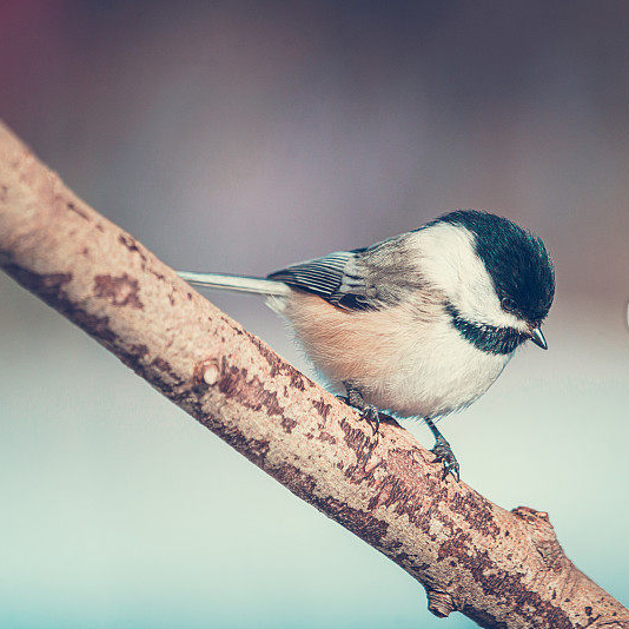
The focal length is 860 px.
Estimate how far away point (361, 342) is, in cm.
24.1
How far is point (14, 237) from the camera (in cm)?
16.0
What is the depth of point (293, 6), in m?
0.34
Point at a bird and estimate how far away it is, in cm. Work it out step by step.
Pixel: (415, 316)
Opposite edges: (181, 277), (553, 298)
Apparent span = sqrt((553 - 181)**2 + (298 - 277)**2) = 373 px
Real span ~ 10.3 cm
Distance = focal length * real span / apparent span = 860 * 10.3 / 373 = 23.7 cm
